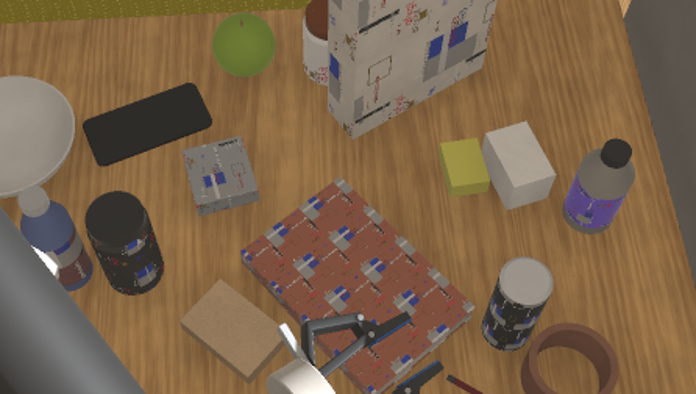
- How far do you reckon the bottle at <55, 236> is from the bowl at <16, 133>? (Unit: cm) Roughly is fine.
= 27
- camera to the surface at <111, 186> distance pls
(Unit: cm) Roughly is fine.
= 116
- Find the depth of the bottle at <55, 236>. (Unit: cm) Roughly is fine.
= 99
